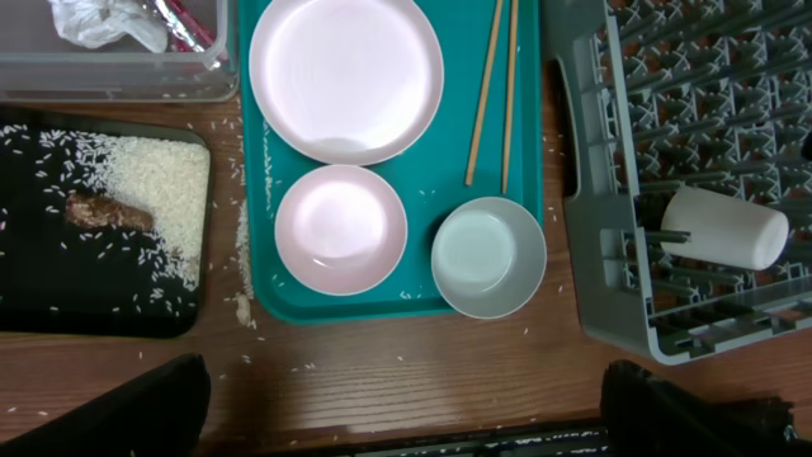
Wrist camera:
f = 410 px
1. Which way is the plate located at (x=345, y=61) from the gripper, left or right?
Left.
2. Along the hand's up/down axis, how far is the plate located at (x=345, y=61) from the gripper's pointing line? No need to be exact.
Up: 0.04 m.
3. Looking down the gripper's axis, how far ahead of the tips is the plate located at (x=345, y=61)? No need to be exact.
~0.37 m.
